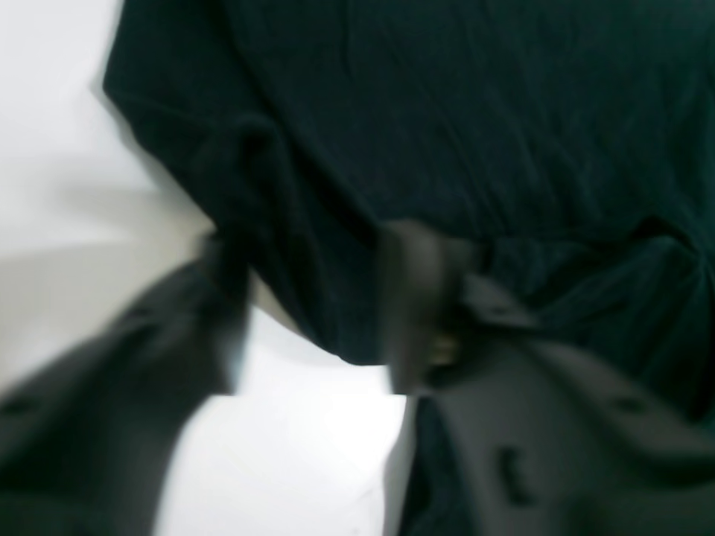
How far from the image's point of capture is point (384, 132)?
0.147 metres

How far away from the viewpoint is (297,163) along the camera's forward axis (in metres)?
0.132

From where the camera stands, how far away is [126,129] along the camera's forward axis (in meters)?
0.122

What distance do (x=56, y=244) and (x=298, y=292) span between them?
0.074 meters

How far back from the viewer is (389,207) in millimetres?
143

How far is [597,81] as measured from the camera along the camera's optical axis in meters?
0.186

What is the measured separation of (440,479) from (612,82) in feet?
0.611

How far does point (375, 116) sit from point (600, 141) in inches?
4.16

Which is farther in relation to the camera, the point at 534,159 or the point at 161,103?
the point at 534,159

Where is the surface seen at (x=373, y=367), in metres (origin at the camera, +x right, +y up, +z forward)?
(0.006, -0.038, 0.154)

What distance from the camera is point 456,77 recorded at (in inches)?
6.27

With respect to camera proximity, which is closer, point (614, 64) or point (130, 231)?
point (130, 231)

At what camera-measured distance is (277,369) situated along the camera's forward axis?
13.9cm

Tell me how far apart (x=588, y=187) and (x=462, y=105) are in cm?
6.6

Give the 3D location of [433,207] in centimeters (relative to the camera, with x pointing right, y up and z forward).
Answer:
(2.7, 2.2, 15.1)

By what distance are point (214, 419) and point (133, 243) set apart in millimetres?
63

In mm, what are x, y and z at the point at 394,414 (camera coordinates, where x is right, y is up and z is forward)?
(14, -56, 155)

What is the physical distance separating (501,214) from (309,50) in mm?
92

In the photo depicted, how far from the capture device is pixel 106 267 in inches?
4.71

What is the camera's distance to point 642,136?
0.191 metres
